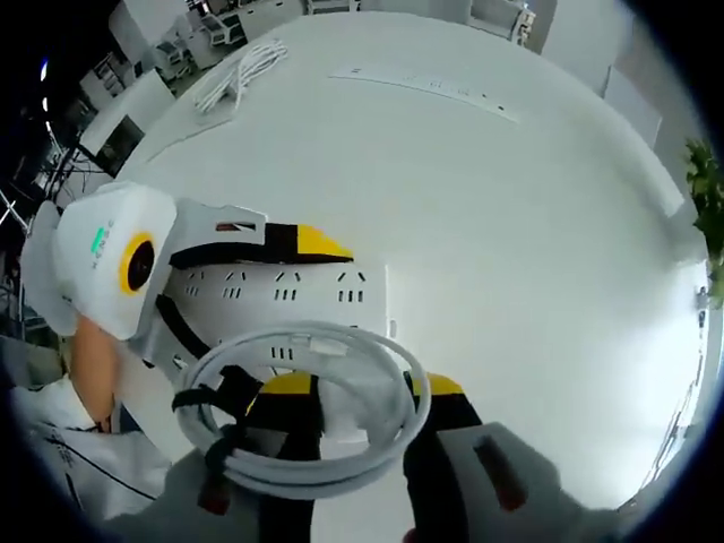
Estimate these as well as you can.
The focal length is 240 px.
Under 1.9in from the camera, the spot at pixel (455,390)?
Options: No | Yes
No
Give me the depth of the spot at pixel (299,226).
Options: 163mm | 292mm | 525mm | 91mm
163mm
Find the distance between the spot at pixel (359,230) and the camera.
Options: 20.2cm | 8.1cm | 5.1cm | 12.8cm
20.2cm
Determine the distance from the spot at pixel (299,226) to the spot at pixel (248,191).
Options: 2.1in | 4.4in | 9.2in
4.4in
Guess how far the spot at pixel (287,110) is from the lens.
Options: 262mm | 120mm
262mm
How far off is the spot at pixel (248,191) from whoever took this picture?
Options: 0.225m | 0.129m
0.225m
